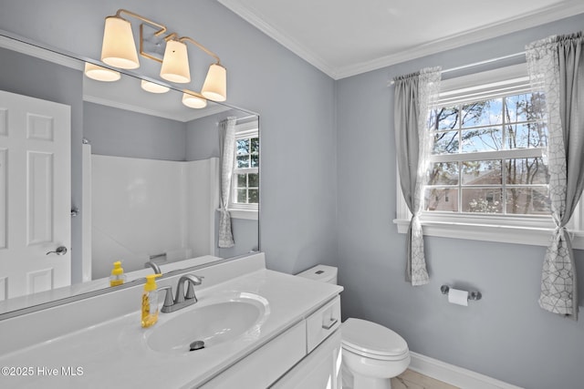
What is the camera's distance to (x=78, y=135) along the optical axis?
97cm

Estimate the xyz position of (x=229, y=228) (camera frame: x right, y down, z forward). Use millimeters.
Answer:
(-343, 185, 1506)

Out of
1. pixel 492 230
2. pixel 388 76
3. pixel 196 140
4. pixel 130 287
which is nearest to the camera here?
pixel 130 287

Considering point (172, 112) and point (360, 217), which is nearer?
point (172, 112)

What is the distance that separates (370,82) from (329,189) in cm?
98

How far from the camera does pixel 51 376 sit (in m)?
0.69

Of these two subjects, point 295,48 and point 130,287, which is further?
point 295,48

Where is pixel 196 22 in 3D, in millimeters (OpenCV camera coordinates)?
(-483, -873, 1390)

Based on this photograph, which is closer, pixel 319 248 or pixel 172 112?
pixel 172 112

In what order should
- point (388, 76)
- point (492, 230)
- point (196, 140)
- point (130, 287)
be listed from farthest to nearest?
point (388, 76)
point (492, 230)
point (196, 140)
point (130, 287)

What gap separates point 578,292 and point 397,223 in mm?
1071

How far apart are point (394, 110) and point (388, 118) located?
0.31 ft

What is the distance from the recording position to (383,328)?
6.21 ft

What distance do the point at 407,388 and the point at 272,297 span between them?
144 centimetres

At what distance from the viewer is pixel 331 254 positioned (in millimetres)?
2479

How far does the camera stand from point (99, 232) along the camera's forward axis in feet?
3.37

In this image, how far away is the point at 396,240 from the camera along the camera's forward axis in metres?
2.21

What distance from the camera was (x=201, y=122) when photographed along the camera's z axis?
53.9 inches

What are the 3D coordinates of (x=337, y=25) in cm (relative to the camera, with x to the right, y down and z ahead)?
(30, -112, 180)

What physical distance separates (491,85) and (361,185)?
1.13 metres

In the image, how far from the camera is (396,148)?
2146mm

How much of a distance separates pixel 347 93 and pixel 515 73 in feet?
3.87

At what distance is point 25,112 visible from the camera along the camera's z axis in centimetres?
85
